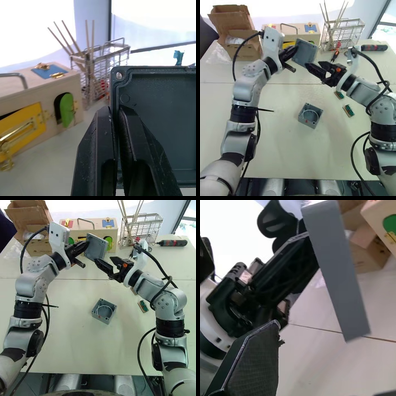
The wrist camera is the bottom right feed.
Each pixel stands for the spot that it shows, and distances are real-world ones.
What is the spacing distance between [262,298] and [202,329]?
48mm

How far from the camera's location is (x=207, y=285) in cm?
17.3

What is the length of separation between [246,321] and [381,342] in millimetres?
224

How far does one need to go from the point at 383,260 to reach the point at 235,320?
1.361 feet

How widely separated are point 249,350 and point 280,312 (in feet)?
0.338

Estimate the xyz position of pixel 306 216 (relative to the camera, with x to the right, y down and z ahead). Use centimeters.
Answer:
(0.4, -3.8, 10.1)

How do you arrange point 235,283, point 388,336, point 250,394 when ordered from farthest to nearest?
point 388,336
point 235,283
point 250,394

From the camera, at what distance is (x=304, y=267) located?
156mm

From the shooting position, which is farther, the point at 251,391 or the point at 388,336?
the point at 388,336

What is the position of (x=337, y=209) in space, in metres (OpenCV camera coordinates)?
(0.018, -0.041, 0.099)

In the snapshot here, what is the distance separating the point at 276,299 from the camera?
0.548 feet

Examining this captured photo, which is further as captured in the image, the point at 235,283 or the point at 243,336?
the point at 235,283

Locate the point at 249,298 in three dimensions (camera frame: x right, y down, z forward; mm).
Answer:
(-34, 0, 164)

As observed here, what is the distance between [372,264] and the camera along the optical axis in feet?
1.590

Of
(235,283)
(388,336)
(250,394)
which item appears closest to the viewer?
(250,394)

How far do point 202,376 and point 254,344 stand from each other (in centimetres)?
13.8

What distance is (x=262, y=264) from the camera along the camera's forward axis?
0.615ft

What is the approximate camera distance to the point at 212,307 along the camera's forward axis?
0.546 ft

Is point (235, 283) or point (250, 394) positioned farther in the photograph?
point (235, 283)

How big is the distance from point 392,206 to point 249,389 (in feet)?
1.276

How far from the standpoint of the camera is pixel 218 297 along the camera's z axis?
16.3 cm

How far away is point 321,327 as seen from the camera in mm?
474

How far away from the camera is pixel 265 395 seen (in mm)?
80
